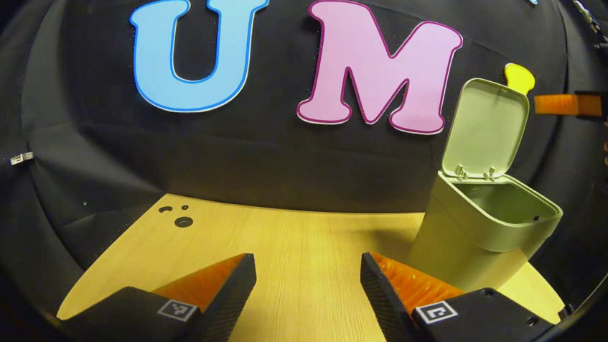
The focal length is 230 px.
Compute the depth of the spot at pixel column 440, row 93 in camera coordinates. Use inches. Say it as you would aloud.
Seventeen inches.

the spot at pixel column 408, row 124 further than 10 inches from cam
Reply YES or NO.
YES.

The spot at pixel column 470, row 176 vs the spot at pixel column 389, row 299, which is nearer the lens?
The spot at pixel column 389, row 299.

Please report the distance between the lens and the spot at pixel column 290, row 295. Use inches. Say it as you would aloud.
Fifteen inches.

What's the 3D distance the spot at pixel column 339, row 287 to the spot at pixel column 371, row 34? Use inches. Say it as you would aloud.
Twenty-three inches.

